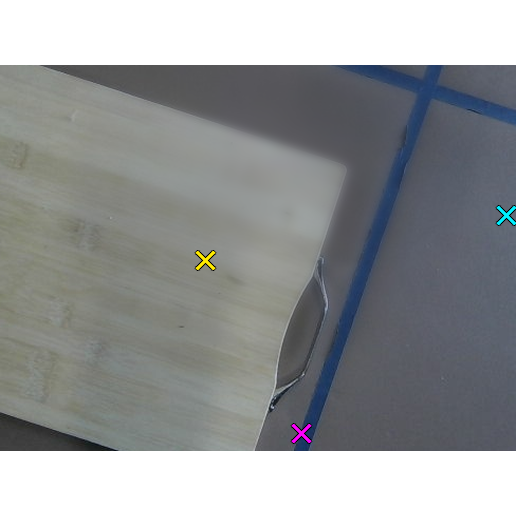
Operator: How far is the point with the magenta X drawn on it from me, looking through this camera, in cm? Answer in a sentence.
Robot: It's 35.2 cm away.
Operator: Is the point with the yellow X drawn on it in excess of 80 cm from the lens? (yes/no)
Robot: No
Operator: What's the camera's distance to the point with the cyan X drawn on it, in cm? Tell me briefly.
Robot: Around 34.1 cm.
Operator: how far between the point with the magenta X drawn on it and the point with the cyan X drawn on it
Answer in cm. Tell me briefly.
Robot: Somewhere around 21.4 cm.
